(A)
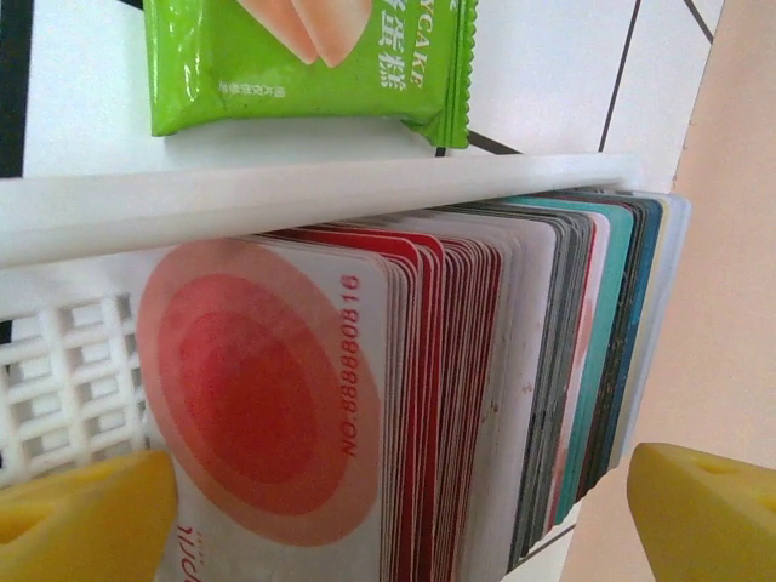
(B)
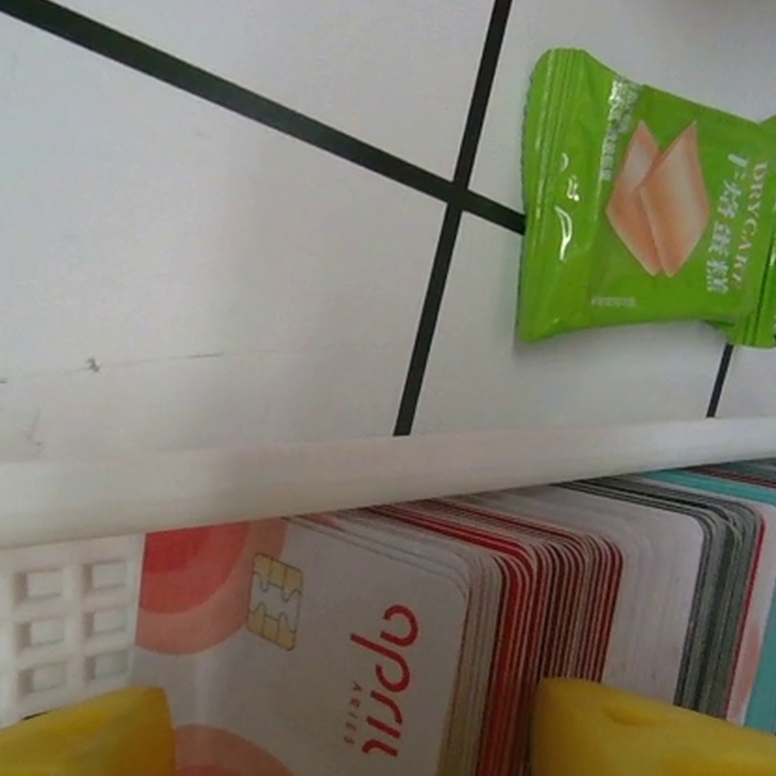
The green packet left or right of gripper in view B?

right

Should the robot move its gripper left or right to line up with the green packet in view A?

left

